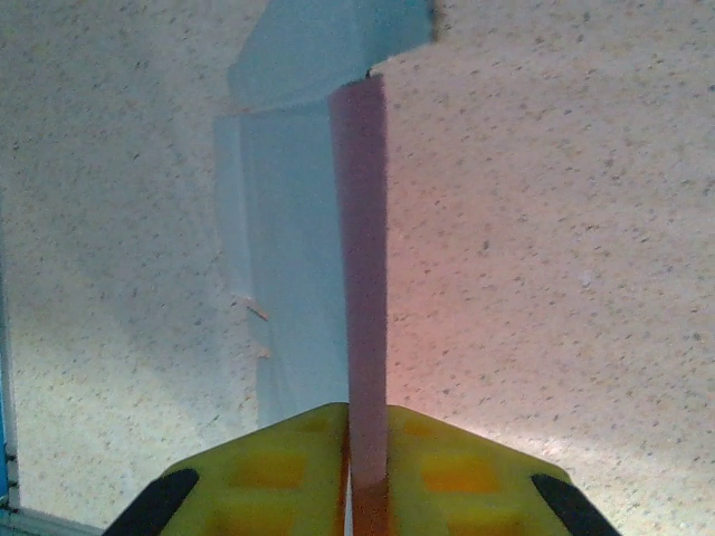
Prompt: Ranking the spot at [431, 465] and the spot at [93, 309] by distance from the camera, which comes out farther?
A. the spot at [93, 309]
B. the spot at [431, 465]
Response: A

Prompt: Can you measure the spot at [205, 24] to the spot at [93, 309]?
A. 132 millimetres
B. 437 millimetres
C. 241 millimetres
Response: C

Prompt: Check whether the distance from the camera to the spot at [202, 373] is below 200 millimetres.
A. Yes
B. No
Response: B

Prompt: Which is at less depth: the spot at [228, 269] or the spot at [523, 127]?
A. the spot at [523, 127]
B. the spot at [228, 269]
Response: A

